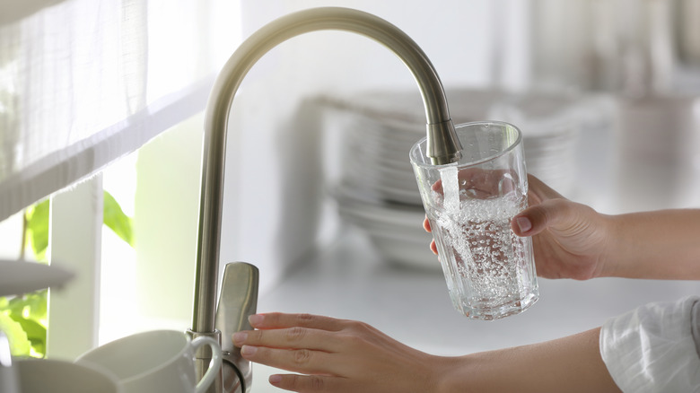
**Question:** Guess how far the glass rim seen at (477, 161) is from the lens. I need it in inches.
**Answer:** ~35.8 in

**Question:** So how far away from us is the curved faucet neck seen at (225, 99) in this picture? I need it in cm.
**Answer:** ~93.1 cm

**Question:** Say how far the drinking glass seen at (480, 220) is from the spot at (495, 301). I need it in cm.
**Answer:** ~6.9 cm

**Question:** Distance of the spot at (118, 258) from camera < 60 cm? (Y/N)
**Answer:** N

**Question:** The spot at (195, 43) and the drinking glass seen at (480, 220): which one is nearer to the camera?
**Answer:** The drinking glass seen at (480, 220)

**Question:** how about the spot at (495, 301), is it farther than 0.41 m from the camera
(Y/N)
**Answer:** Y

